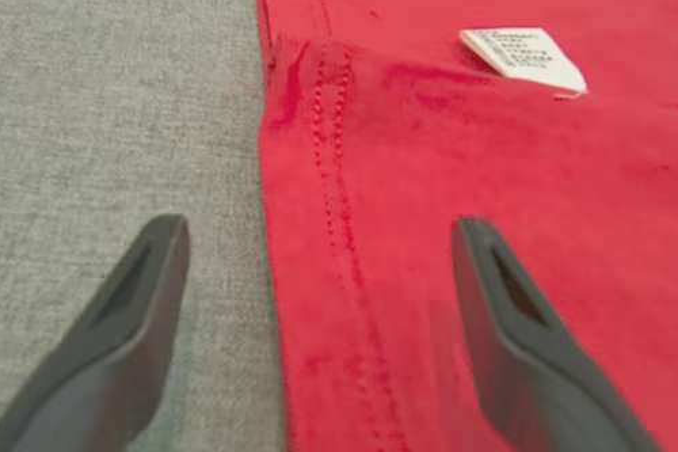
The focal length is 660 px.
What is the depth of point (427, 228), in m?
0.133
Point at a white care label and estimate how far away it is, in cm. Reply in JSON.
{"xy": [513, 49], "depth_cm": 17.6}
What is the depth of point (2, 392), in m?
0.104
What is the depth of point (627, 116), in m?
0.160
